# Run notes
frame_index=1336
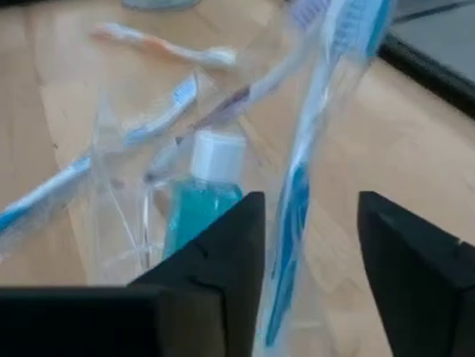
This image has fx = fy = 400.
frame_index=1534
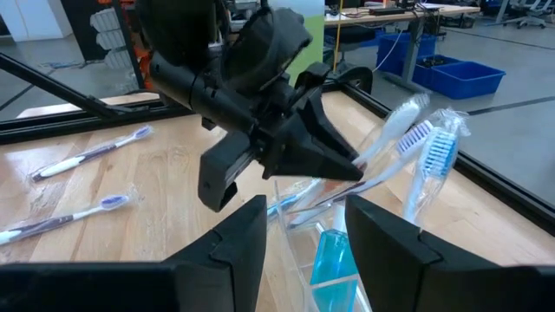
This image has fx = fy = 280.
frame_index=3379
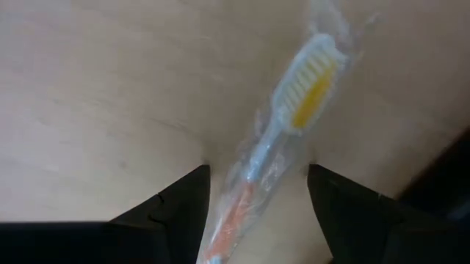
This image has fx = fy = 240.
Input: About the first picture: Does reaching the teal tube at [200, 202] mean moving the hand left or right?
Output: left
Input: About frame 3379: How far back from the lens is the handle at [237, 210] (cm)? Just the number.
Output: 12.7
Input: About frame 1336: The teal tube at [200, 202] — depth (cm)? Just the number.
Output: 17.3
